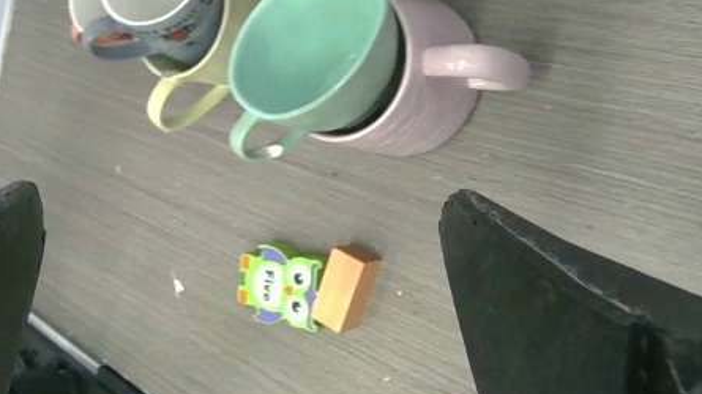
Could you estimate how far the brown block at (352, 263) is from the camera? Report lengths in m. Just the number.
0.430
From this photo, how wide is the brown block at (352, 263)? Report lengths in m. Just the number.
0.032
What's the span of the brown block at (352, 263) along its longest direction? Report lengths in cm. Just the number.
5.4
